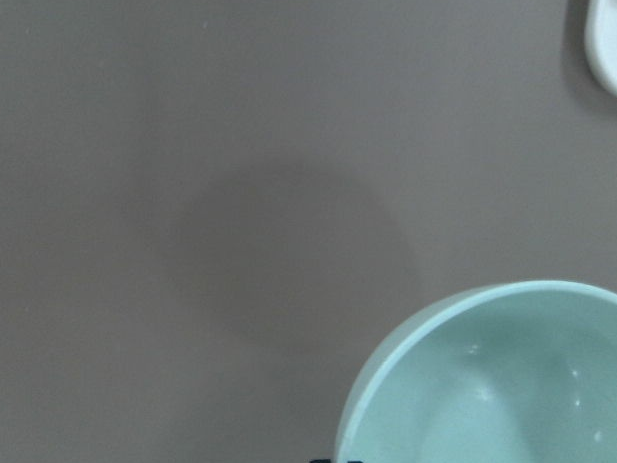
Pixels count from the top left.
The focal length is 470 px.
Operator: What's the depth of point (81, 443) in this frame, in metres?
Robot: It's 0.236 m away.
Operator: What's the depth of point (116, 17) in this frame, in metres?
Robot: It's 0.219 m away.
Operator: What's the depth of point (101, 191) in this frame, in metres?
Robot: It's 0.226 m away.
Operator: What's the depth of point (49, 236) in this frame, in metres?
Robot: It's 0.224 m away.
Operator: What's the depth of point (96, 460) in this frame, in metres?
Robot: It's 0.239 m away.
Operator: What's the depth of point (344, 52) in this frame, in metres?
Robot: It's 0.239 m away.
